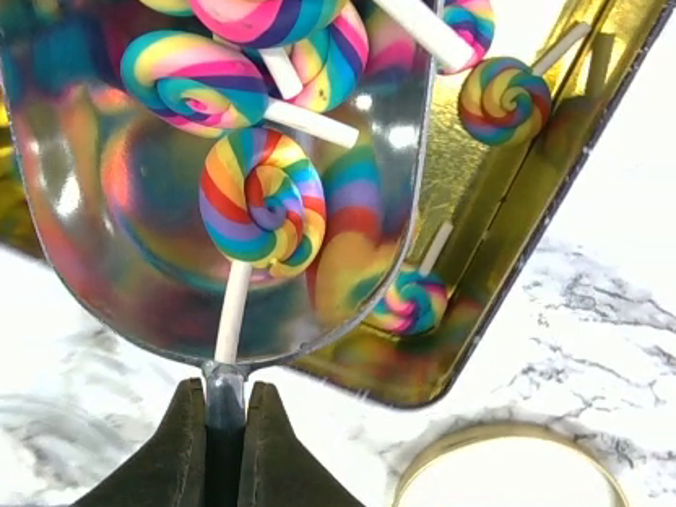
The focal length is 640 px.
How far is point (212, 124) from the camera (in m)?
0.106
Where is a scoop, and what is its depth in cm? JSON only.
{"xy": [111, 173], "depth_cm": 11.7}
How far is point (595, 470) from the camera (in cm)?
23.0
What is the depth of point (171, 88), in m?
0.103
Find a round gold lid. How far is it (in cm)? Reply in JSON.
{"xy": [489, 468], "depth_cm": 23.9}
